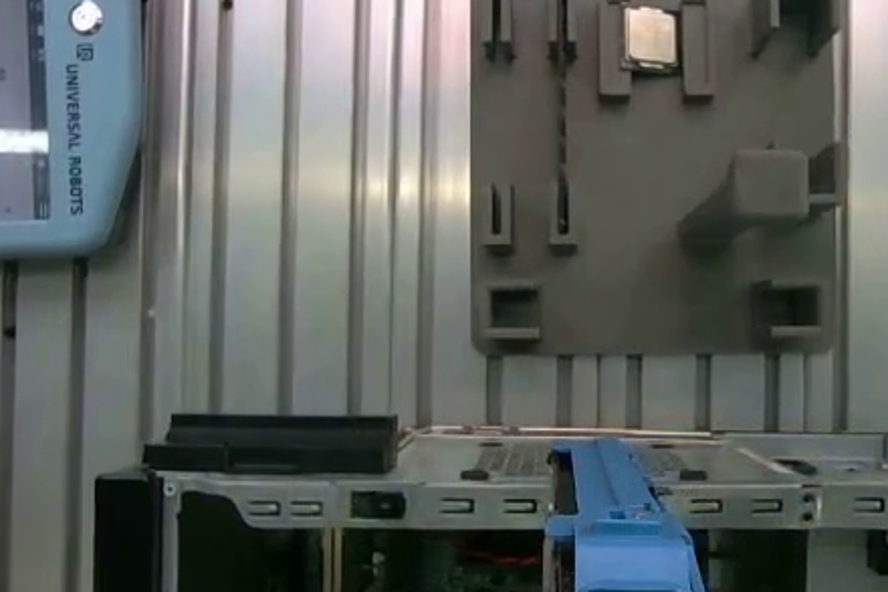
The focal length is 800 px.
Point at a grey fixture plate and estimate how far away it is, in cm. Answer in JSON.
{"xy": [646, 158], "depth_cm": 45.4}
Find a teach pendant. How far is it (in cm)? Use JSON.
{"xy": [25, 27], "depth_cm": 42.6}
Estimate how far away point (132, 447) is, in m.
0.454
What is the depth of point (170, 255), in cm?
45.7
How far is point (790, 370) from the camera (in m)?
0.461
